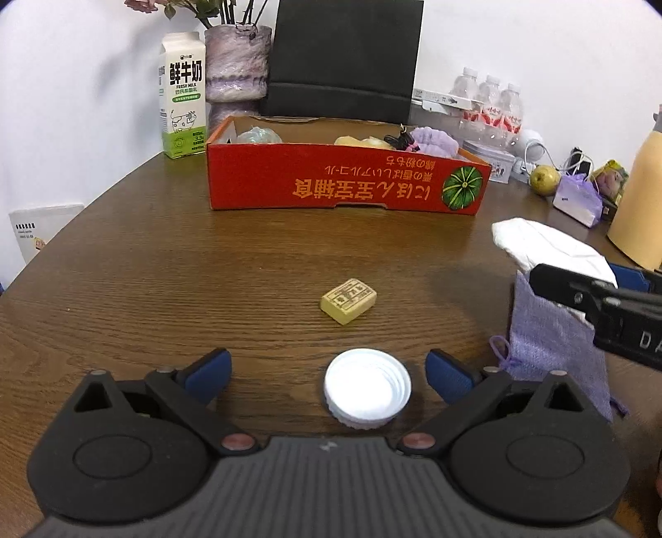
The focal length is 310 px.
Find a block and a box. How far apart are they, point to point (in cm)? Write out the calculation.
Block: pixel (352, 297), depth ≈ 19.2 cm
Box: pixel (306, 171), depth ≈ 29.0 cm
Difference across the image ≈ 12.2 cm
Depth difference = 29.0 − 19.2 = 9.8 cm
Distance = √(difference across the image² + depth difference²) = √(12.2² + 9.8²) = 15.6 cm
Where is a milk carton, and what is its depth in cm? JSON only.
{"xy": [182, 51], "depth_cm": 36.1}
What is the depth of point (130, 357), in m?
0.148
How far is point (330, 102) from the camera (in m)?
0.478
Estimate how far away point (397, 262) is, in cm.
25.2
